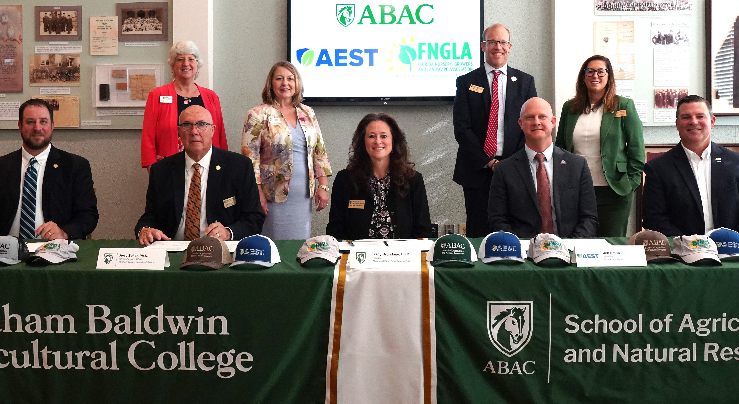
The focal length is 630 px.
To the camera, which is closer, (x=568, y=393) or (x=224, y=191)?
(x=568, y=393)

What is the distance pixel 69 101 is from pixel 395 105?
236 cm

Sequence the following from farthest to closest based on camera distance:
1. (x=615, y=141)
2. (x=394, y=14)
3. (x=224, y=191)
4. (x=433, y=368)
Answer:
(x=394, y=14), (x=615, y=141), (x=224, y=191), (x=433, y=368)

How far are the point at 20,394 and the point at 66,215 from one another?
1199 millimetres

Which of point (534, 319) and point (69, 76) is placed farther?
point (69, 76)

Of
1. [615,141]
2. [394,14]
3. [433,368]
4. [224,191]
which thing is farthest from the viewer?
[394,14]

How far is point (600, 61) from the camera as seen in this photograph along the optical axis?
344cm

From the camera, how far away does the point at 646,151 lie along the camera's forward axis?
4.51m

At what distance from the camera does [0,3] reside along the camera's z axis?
4.49 metres

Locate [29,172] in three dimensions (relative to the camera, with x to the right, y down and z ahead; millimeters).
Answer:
(-1565, -136, 2886)

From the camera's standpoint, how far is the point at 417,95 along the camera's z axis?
14.6 ft

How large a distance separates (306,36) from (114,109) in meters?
1.49

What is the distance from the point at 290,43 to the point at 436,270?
9.70ft

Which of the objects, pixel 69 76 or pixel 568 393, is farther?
pixel 69 76

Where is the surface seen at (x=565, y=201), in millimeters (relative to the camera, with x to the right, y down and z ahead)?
(846, -1, 2730)

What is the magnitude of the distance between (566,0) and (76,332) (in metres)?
3.77

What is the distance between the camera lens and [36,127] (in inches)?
113

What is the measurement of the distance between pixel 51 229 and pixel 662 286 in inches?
90.7

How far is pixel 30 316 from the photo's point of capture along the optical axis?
1905mm

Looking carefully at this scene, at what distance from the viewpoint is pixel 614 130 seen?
347 centimetres

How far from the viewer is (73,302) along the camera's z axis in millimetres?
1901

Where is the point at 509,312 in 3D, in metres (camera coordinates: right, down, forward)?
(0.42, 0.33, 1.89)

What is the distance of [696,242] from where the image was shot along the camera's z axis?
1959 mm
